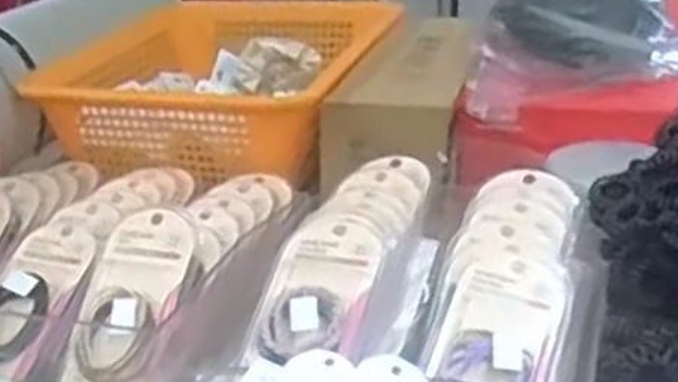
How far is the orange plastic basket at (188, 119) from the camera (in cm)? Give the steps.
Endpoints: (20, 91), (402, 11)
True span ≈ 40.6 cm
Span in the image = √((402 − 20)² + (91 − 11)²) = 390 px
Focal length ≈ 980 px
Depth = focal length × true span / span in the image = 980 × 40.6 / 390 = 102.0 cm
